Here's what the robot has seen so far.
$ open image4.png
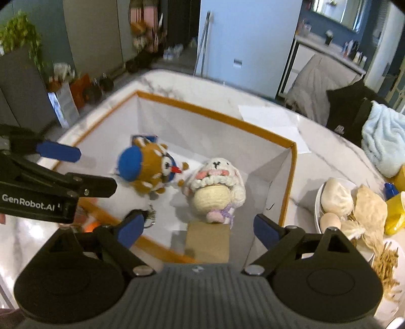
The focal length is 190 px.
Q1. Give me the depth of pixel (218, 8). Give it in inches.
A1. About 51.4 inches.

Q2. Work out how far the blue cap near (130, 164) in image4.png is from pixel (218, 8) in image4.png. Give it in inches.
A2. About 74.5 inches.

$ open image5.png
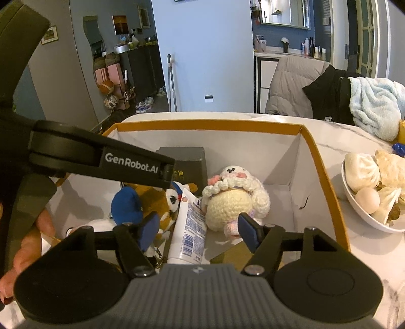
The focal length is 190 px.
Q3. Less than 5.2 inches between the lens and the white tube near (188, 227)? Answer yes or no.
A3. No.

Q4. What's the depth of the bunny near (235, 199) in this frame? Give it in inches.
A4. About 7.9 inches.

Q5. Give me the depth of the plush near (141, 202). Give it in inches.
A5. About 7.1 inches.

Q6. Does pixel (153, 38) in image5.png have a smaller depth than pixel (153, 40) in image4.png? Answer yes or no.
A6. No.

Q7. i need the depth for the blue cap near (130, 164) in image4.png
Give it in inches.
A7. About 9.3 inches.

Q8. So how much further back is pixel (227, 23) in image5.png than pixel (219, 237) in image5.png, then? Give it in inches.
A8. About 43.0 inches.

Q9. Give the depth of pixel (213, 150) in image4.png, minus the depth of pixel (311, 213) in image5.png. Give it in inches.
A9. 6.6 inches.

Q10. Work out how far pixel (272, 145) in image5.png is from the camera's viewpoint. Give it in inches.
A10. About 10.1 inches.

